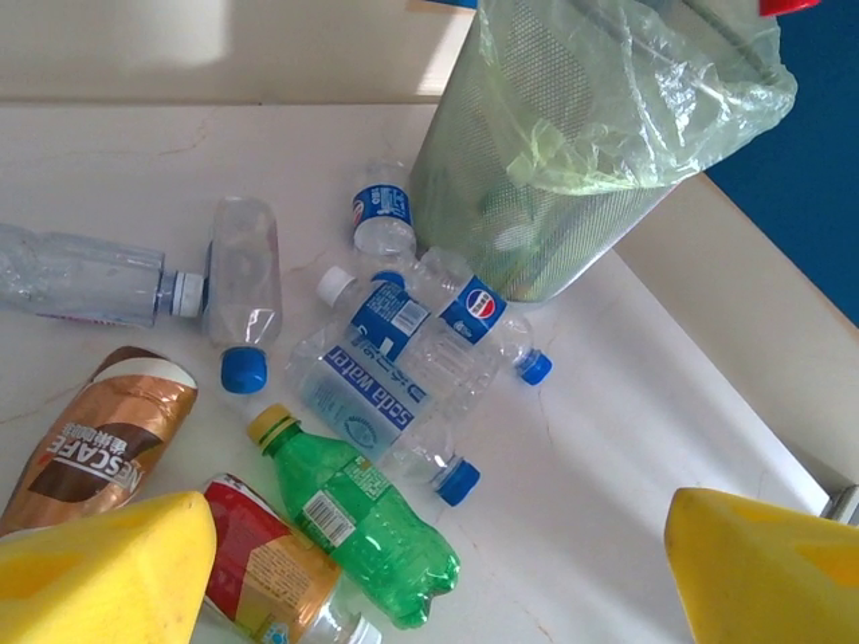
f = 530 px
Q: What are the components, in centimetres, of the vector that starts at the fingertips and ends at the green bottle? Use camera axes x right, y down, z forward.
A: -5.2, 7.3, 21.8
